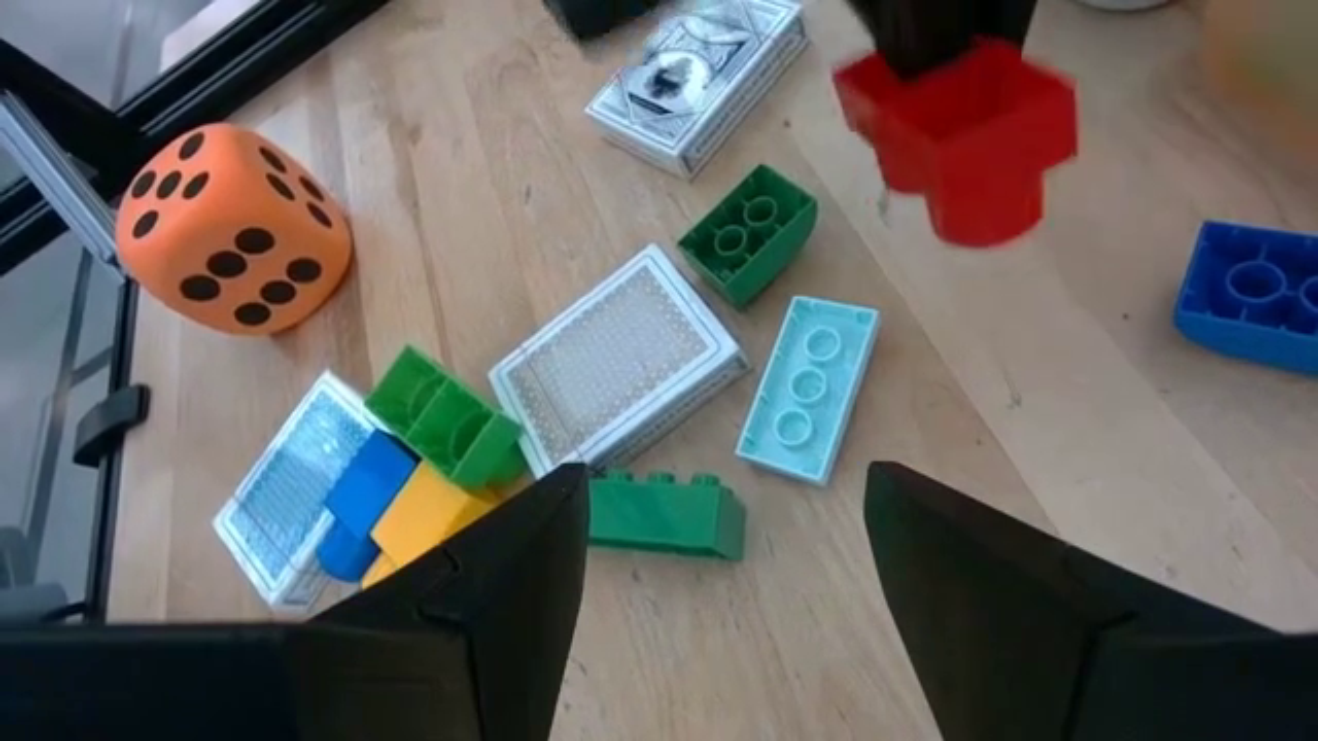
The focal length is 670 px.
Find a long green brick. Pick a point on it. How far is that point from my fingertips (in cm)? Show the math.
Where the fingertips would meet: pixel (726, 486), depth ≈ 10.9 cm
Long green brick: pixel (662, 515), depth ≈ 21.2 cm
Forward = object depth - fingertip depth = 21.2 - 10.9 = 10.3 cm
Right of the fingertips ≈ -1.0 cm
Down from the fingertips ≈ 2.7 cm
Total distance = √(forward² + right² + down²) = √(10.3² + (-1.0)² + 2.7²) = 10.7 cm
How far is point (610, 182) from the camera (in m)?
0.322
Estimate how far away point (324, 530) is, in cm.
27.9
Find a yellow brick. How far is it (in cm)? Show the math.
Pixel: (433, 511)
Edge pixels: (387, 555), (457, 485)
Size in the image = √((457 - 387)² + (555 - 485)²) = 99 px
Real size ≈ 3.8 cm
Depth = focal length · real size / size in the image = 670 · 3.8 / 99 = 25.7 cm
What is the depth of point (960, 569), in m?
0.077
